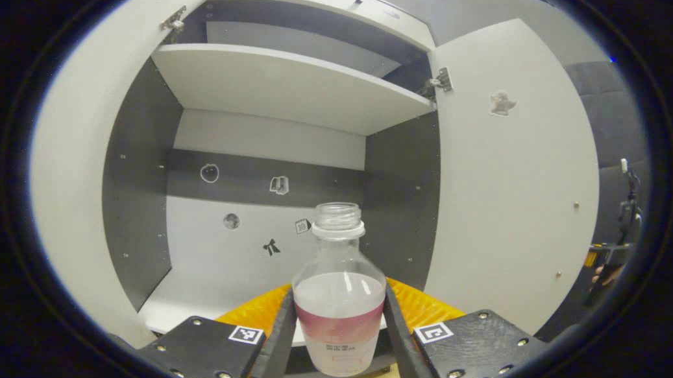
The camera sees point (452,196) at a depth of 12 inches.
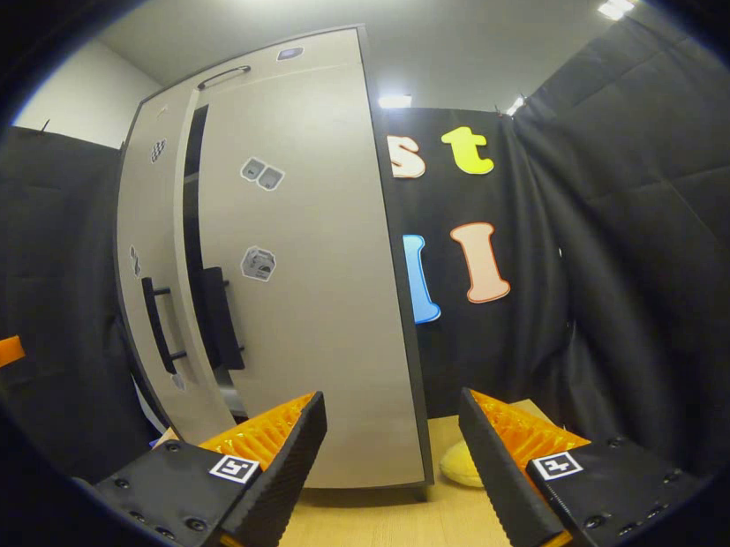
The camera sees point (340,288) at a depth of 13 inches.
